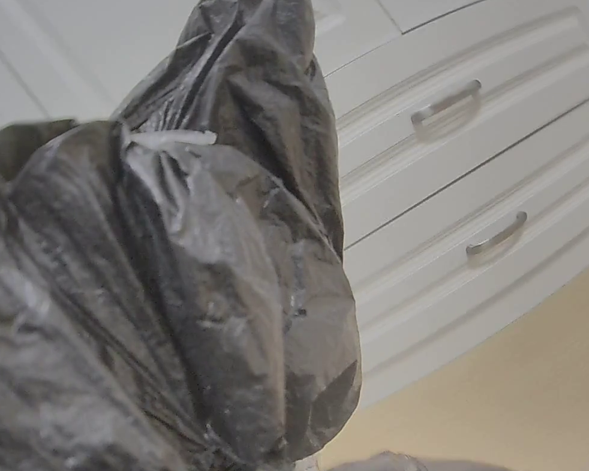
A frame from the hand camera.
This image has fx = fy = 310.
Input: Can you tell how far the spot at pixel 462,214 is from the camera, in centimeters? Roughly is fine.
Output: Around 40 cm
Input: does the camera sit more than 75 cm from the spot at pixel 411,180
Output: No
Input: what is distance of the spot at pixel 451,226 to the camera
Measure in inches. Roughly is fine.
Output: Around 16 in
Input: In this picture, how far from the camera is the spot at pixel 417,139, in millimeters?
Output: Around 377 mm
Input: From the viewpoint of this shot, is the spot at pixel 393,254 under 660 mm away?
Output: Yes
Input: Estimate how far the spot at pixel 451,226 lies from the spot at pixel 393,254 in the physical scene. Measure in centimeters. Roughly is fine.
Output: Around 9 cm
